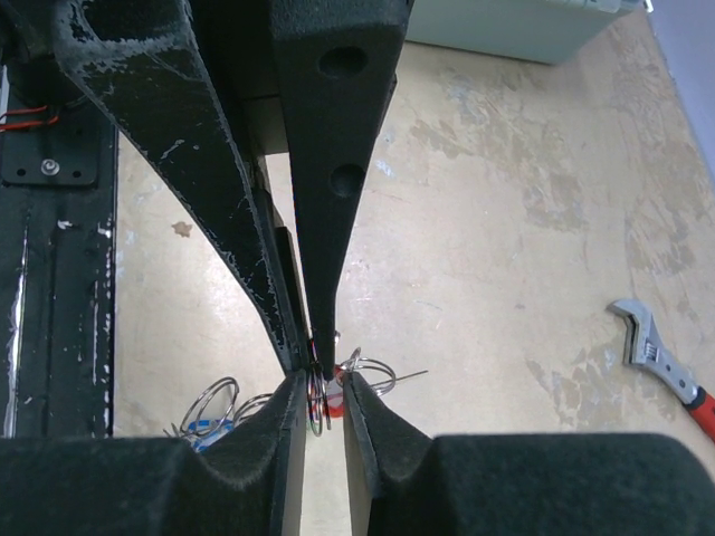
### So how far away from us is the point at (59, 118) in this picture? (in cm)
39.5

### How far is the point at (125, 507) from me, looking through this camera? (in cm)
3.0

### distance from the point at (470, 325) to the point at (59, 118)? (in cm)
40.6

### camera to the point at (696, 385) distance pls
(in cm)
50.9

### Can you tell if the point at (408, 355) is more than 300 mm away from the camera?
Yes.

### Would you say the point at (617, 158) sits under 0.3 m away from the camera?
No.

